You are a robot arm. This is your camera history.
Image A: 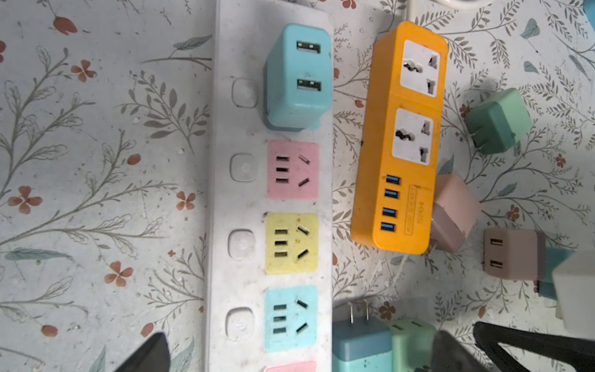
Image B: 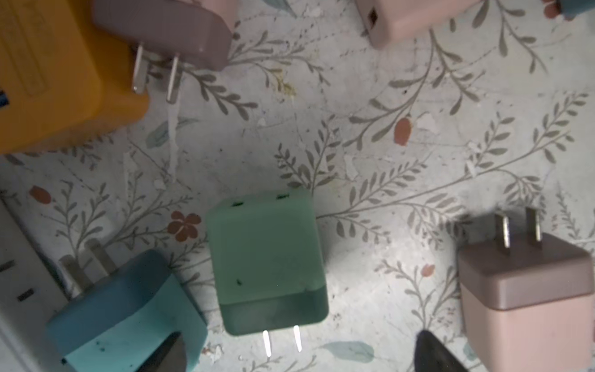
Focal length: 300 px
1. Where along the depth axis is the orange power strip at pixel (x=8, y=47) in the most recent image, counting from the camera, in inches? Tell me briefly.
3.6 inches or so.
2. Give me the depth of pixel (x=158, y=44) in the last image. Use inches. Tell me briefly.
Roughly 3.8 inches.
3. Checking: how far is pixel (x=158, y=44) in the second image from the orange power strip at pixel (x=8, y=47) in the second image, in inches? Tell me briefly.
Estimated: 1.8 inches.
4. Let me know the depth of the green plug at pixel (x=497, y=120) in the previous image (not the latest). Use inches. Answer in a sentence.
It's about 10.1 inches away.
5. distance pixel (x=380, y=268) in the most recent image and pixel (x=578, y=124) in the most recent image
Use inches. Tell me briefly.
Somewhere around 4.1 inches.
